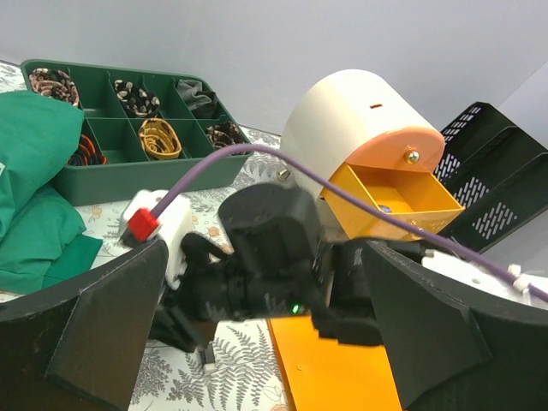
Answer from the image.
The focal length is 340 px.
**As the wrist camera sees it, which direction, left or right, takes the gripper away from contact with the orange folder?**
Left

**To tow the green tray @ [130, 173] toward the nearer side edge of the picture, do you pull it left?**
Yes

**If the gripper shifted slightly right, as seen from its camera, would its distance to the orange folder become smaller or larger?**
Smaller

